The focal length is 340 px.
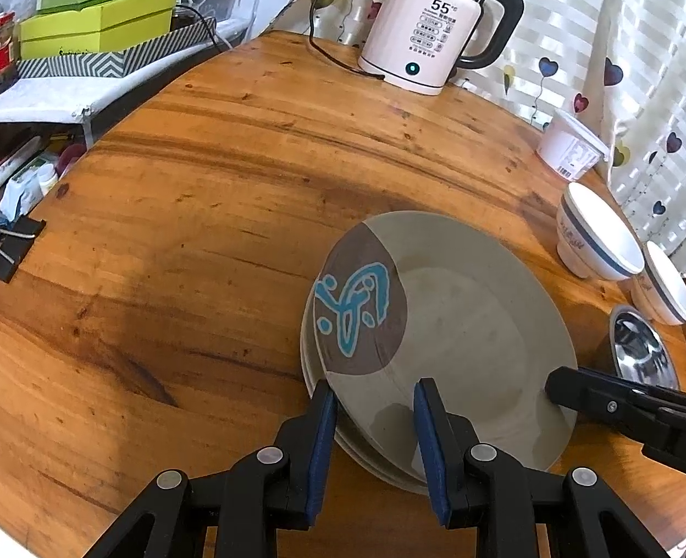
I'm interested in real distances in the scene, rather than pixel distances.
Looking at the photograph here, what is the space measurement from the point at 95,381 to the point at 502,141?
0.55 metres

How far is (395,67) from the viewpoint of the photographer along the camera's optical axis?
42.7cm

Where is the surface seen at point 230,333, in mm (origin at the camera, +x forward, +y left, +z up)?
(161, 56, -26)

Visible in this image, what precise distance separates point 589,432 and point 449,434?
0.19 m

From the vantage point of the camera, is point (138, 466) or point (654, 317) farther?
point (654, 317)

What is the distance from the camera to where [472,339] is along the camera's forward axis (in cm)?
15.8

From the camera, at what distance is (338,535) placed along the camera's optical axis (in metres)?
0.12

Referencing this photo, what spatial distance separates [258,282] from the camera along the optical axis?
0.601 ft

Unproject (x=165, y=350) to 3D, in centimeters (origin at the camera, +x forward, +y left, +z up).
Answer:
(14.6, 8.7, -3.3)

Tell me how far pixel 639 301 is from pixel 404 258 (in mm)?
338

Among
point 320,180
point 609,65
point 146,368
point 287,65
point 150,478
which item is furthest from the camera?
point 609,65

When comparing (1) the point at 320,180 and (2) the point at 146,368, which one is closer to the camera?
(2) the point at 146,368

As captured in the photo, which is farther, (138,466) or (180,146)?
(180,146)

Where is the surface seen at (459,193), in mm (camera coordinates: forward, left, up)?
(297, -108, 82)

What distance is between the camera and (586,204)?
0.28 metres

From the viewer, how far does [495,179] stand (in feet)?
1.12

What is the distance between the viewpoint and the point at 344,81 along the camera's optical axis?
0.40 m

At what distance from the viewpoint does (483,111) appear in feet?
1.69

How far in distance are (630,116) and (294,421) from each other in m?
0.81

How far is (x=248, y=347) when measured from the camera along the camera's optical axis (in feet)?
0.52

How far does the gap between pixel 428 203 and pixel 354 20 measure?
506mm

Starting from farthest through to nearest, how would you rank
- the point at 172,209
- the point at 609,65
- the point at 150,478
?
1. the point at 609,65
2. the point at 172,209
3. the point at 150,478

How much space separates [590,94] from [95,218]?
88.4 centimetres
